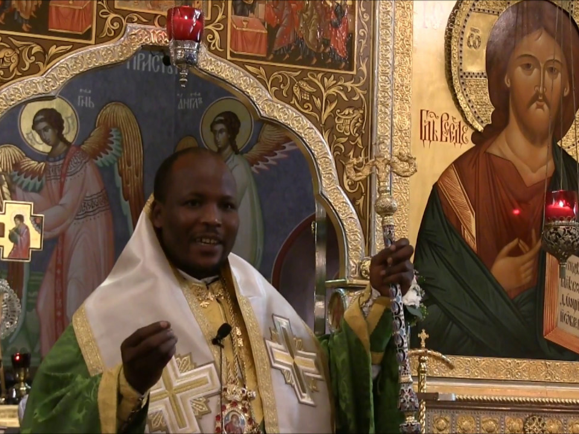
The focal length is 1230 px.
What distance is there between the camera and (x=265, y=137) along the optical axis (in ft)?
38.2

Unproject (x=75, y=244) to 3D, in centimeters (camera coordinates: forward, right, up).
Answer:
(1208, -209, -27)

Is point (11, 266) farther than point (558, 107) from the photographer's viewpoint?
Yes

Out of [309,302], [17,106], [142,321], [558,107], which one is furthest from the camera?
[309,302]

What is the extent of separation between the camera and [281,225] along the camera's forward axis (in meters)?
11.8

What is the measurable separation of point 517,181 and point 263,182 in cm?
324

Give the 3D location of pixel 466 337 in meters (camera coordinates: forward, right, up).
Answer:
(8.95, 1.29, -0.88)

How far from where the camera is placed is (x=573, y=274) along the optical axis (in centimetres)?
932

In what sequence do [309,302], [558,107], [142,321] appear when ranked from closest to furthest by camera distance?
[142,321] → [558,107] → [309,302]

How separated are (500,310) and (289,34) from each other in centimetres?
255

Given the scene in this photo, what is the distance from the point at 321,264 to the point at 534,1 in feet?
8.85

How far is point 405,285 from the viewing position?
13.5ft

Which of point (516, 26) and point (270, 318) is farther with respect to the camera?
point (516, 26)

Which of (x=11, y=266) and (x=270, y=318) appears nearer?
(x=270, y=318)

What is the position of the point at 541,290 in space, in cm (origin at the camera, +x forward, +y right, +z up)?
(918, 188, -55)

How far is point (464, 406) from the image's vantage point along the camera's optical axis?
878cm

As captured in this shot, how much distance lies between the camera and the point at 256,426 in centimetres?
427

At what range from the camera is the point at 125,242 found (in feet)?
39.6

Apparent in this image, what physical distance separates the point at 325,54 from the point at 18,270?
4.40m

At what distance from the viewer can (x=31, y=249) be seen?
1055 centimetres

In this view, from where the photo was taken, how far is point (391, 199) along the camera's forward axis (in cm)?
451

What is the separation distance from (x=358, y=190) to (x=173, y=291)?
4418 millimetres

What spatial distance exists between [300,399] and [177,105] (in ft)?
27.0
